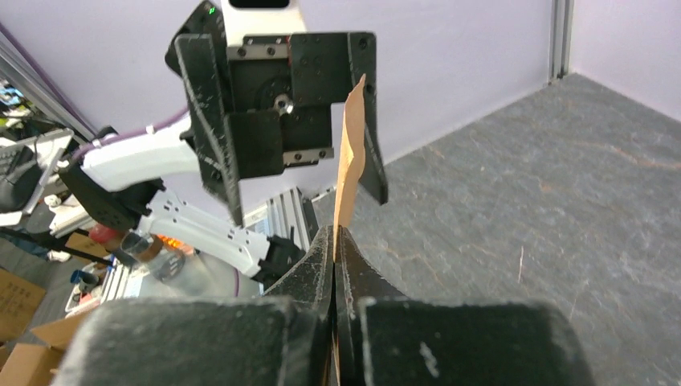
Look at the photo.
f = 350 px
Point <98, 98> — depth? About 26.0in.
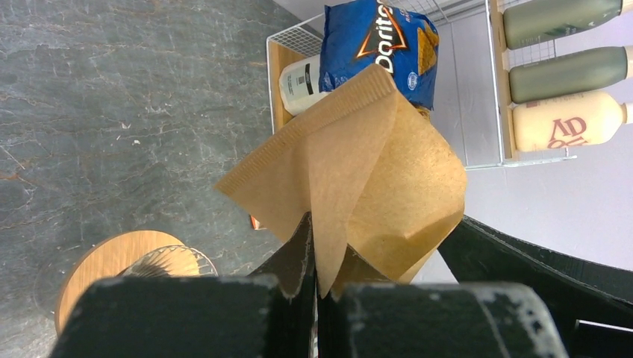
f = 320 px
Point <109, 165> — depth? About 16.1in.
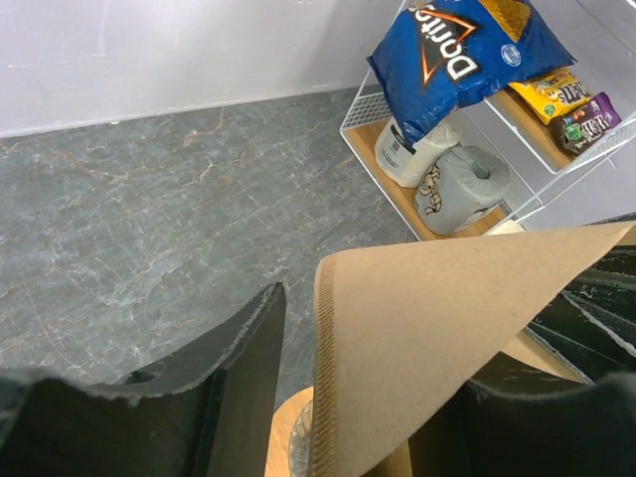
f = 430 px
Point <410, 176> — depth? About 27.1in.
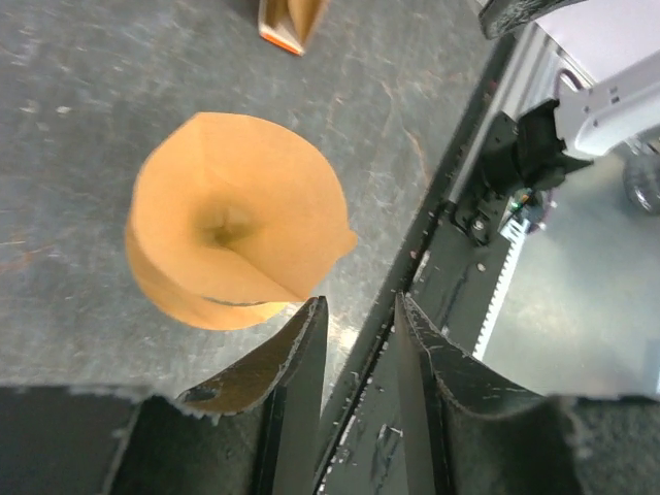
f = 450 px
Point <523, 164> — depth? About 19.6in.
